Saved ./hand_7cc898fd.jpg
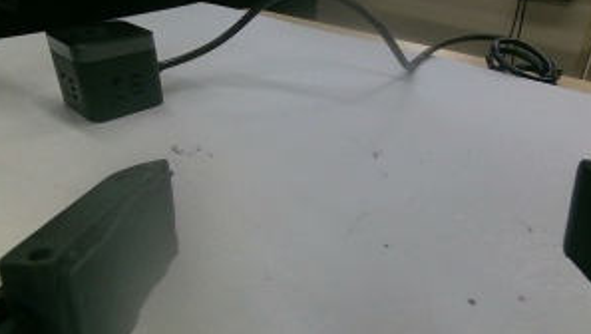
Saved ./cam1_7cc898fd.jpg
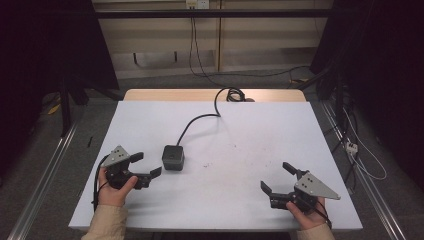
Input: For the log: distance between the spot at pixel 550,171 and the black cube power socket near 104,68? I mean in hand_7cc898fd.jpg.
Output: 30 centimeters
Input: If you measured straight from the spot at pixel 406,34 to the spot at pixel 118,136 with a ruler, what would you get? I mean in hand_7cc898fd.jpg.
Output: 152 centimeters
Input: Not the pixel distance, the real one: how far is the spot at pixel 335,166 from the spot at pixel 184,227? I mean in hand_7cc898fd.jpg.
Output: 10 centimeters
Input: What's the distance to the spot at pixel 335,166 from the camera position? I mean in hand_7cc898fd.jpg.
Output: 27 centimeters
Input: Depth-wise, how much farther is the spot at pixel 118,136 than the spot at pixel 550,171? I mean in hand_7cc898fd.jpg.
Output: 5 centimeters
